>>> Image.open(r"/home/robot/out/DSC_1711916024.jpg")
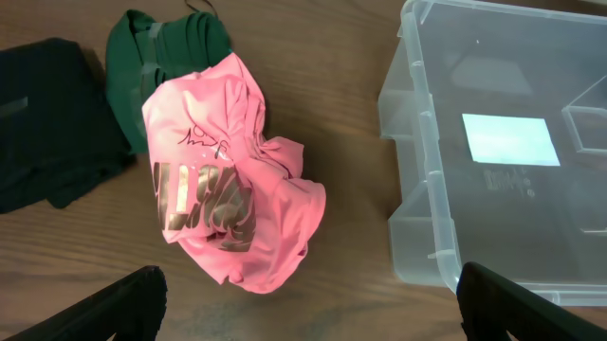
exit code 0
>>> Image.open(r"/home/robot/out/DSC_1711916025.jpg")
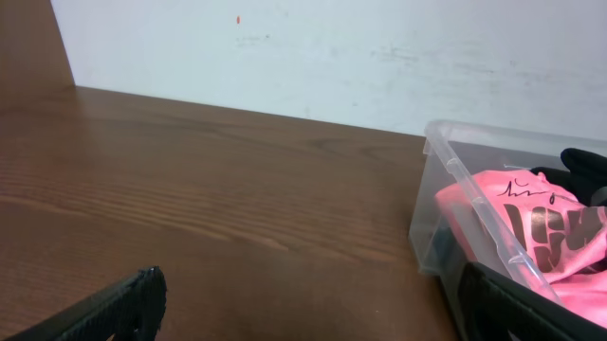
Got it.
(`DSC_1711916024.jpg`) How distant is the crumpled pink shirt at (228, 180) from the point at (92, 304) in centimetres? Between the point at (92, 304) and the crumpled pink shirt at (228, 180), the distance is 21.2 centimetres.
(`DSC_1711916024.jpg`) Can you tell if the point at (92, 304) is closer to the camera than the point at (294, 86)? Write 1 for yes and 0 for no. 1
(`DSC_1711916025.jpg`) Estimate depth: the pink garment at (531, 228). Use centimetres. From the lens, the pink garment at (531, 228) is about 21.2 centimetres away.
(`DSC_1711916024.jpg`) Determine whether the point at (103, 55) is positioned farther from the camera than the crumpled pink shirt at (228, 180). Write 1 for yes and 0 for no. 1
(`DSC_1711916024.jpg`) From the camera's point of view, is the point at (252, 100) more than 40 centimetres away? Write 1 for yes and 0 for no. 0
